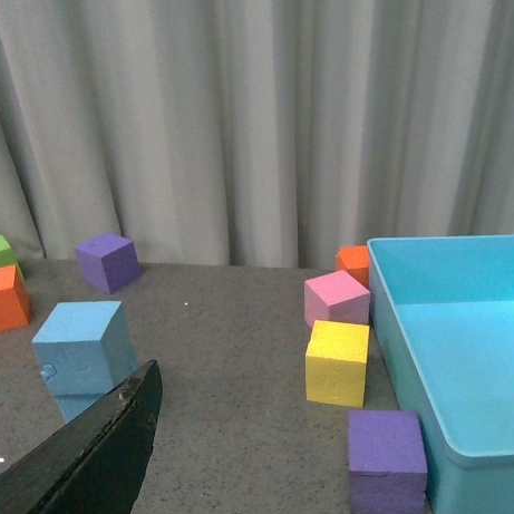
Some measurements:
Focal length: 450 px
lateral move to align with the yellow cube at column 336, row 356 (centimetres; positive means right):
+2.8
forward gap from fingertips along the gripper's axis to the yellow cube at column 336, row 356 (centimetres):
25.9
